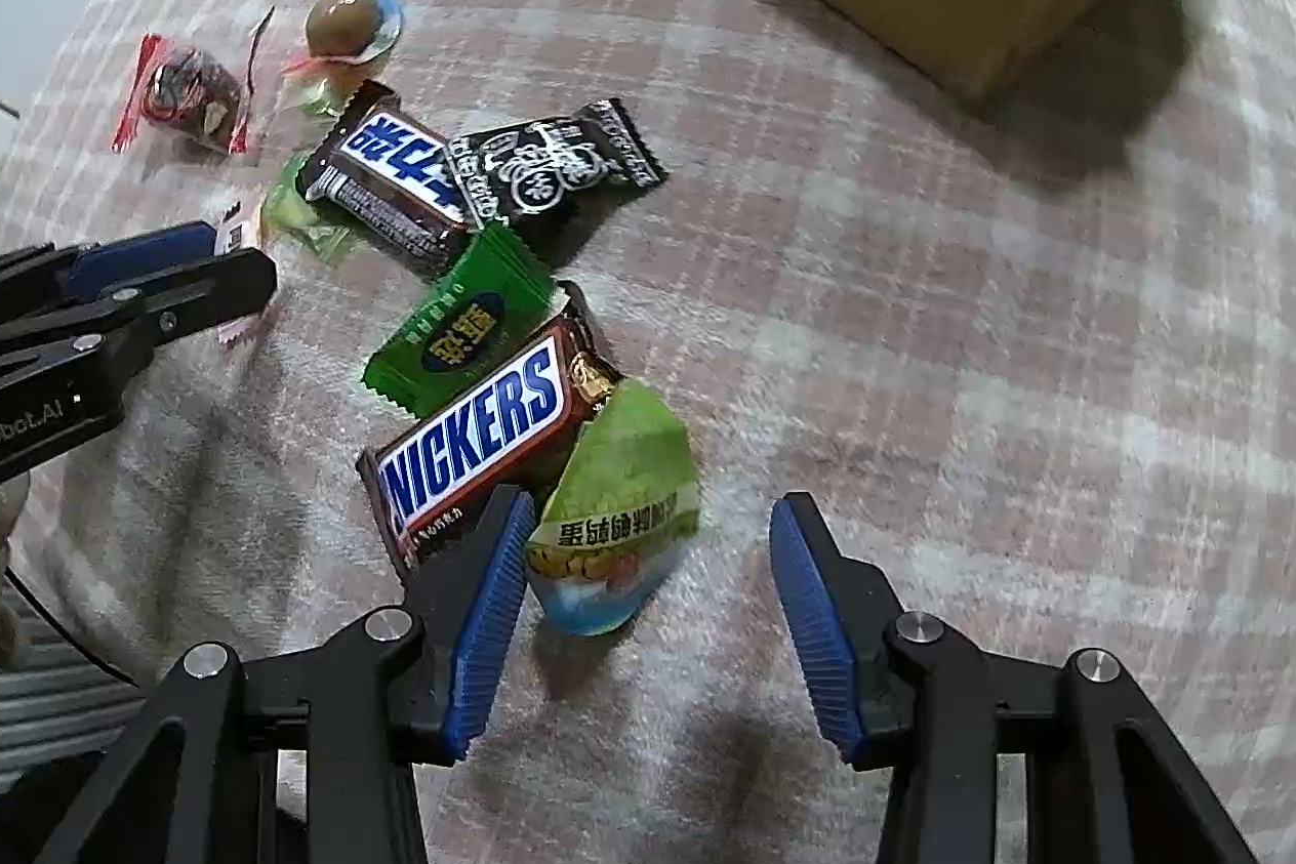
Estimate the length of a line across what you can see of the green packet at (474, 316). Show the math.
Actual size ~ 4.6 cm
Endpoints: (399, 404), (530, 252)
Apparent size = sqrt((530 - 399)**2 + (404 - 252)**2) = 201 px
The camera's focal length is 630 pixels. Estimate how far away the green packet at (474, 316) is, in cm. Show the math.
Distance = focal length * actual size / apparent size = 630 * 4.6 / 201 = 14.4 cm
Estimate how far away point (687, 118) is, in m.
0.155
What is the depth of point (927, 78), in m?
0.146
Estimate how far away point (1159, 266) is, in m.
0.124
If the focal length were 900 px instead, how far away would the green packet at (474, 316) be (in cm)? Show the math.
Distance = focal length * actual size / apparent size = 900 * 4.6 / 201 = 20.6 cm
